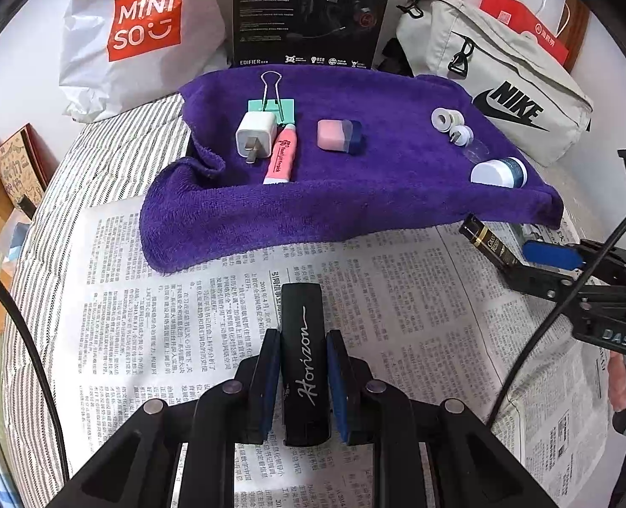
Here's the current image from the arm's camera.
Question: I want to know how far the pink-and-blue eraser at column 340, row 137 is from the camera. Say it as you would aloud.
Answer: Nineteen centimetres

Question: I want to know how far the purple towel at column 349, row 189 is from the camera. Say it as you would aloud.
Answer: Fourteen centimetres

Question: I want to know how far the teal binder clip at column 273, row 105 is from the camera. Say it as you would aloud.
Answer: Twenty centimetres

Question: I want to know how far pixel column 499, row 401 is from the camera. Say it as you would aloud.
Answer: Eleven centimetres

